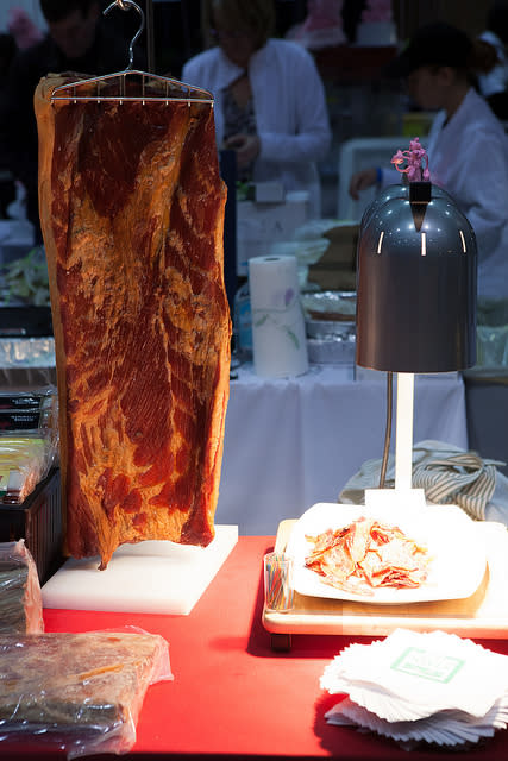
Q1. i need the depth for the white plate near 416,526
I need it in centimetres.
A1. 196.5 cm.

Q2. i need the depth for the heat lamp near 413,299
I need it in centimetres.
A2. 185.5 cm.

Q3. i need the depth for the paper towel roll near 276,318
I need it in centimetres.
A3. 307.5 cm.

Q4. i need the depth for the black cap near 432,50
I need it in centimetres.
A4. 390.8 cm.

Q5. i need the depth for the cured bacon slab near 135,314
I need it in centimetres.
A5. 196.4 cm.

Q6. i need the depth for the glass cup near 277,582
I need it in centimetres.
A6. 181.7 cm.

